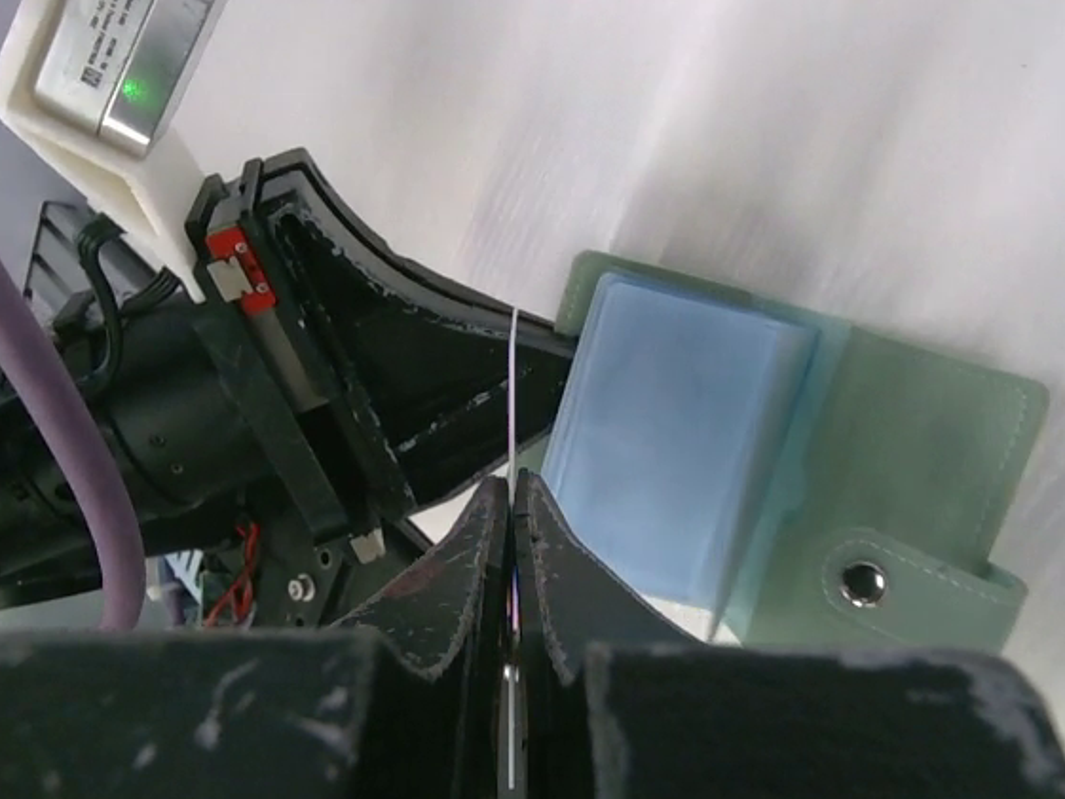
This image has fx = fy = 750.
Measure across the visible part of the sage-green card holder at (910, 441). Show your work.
Actual span ≈ 10.4 cm
Edge pixels: (736, 633), (833, 319)
Span in the image = √((833 − 736)² + (633 − 319)²) = 329 px
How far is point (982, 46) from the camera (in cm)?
20.1
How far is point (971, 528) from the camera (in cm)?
20.2
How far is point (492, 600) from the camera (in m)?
0.088
